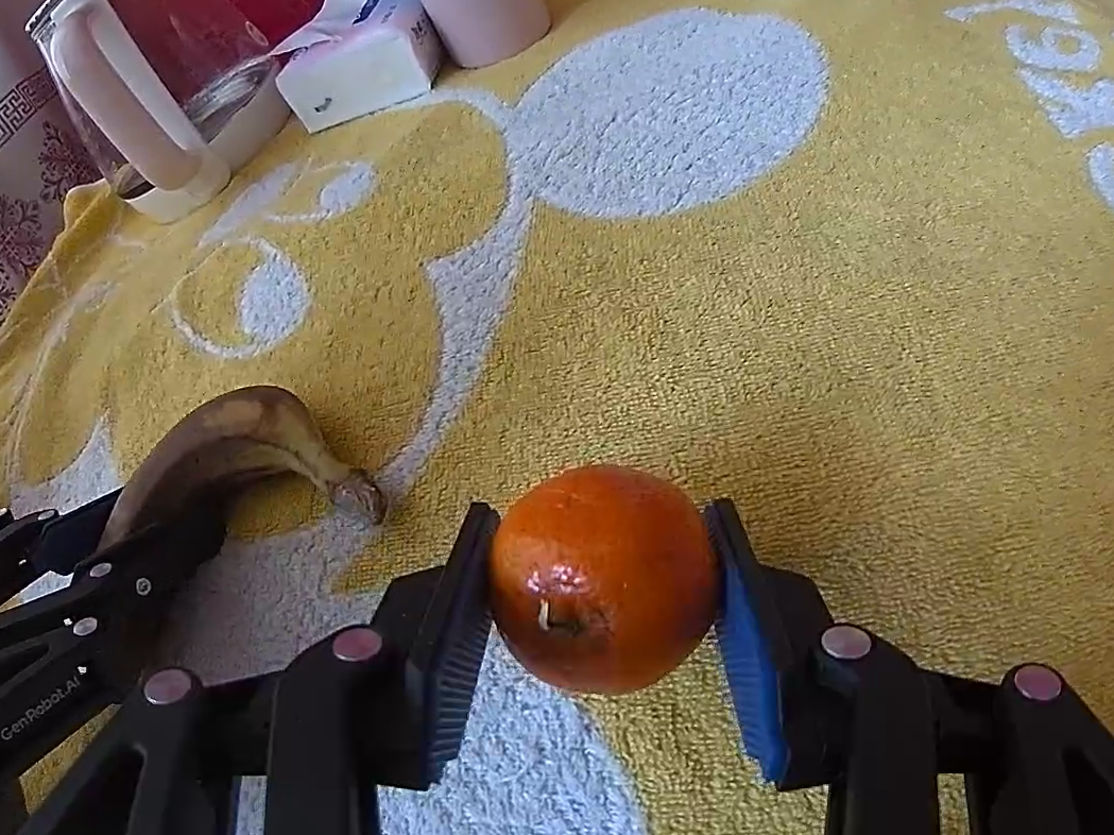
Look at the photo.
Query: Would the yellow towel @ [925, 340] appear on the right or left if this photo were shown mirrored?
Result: left
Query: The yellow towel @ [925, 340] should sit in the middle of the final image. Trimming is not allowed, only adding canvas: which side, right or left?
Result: right
